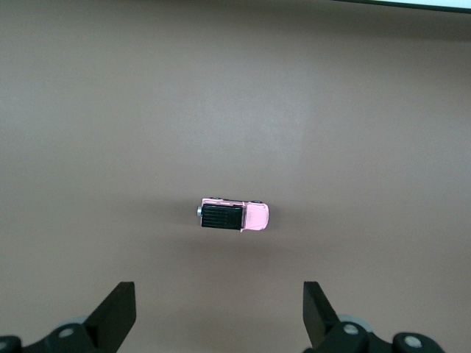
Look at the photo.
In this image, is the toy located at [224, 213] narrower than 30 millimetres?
No.
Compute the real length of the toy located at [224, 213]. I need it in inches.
~5.2 inches.
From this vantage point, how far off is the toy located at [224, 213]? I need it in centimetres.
~50.3 centimetres.
